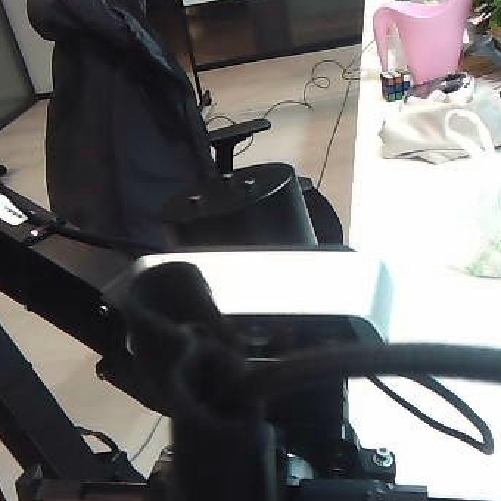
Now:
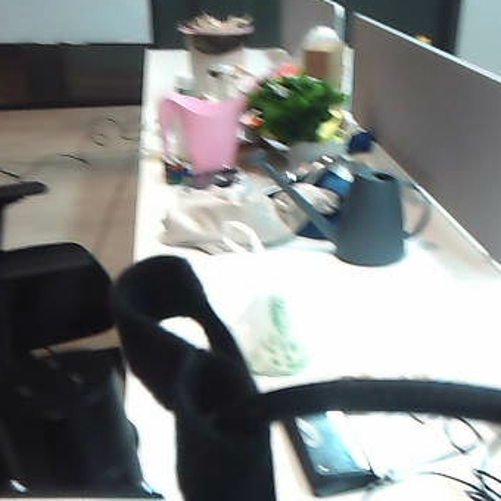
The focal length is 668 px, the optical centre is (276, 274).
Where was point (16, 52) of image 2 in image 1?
[243, 6]
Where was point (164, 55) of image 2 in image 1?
out of view
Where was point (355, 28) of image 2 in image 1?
out of view
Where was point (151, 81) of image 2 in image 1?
[369, 6]
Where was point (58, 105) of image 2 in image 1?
[283, 54]
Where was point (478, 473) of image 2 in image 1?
out of view
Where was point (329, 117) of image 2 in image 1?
out of view
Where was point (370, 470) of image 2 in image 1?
out of view
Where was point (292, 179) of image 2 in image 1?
out of view
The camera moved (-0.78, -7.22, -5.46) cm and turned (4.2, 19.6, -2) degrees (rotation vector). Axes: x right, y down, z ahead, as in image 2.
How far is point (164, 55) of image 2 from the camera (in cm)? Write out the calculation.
Match in image 1: out of view, so can't triangulate
Depth ≈ 332.7 cm
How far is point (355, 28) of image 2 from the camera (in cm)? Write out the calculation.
Match in image 1: out of view, so can't triangulate
Depth ≈ 210.6 cm
